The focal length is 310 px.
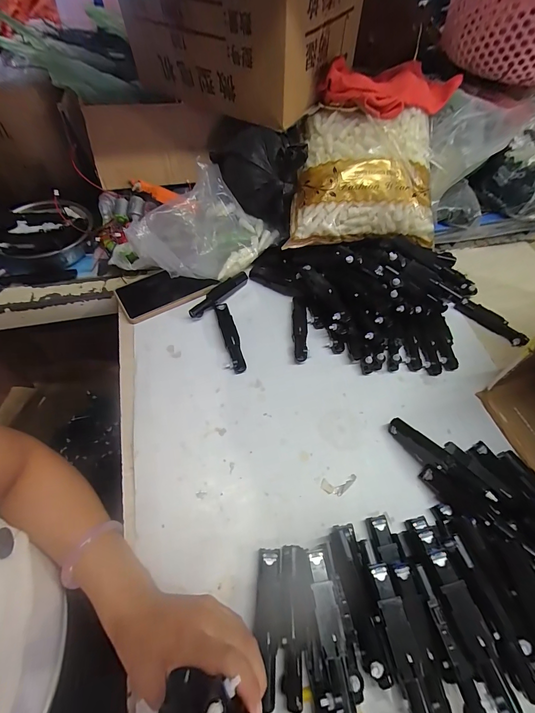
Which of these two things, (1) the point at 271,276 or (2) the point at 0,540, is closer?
(2) the point at 0,540

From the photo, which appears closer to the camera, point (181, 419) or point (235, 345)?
point (181, 419)

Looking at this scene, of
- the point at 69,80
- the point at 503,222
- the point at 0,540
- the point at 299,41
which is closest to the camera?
the point at 0,540

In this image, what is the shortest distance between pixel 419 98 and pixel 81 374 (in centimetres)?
89.5

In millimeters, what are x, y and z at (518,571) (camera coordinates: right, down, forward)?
(244, 209, 300)

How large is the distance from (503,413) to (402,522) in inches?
8.85

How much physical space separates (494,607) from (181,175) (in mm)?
692

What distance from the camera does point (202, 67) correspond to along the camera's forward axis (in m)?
0.444

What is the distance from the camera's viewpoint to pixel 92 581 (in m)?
0.284

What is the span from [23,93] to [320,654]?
833mm

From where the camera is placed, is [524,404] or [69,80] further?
[69,80]

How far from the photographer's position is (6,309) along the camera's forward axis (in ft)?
1.573

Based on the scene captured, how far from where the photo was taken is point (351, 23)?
1.544 feet

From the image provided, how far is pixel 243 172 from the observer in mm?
461

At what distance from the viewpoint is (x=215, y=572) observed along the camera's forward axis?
32.4cm

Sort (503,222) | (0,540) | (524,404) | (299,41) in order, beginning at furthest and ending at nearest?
(503,222) → (524,404) → (299,41) → (0,540)

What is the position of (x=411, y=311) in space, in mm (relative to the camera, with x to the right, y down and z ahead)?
(216, -68, 465)

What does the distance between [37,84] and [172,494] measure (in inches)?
25.83

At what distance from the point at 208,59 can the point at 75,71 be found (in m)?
0.253

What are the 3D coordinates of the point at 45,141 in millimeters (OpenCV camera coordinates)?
(-367, -355, 511)

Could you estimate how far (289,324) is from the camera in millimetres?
496

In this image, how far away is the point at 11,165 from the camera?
1.729 ft

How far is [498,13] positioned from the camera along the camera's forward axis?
48.2 cm
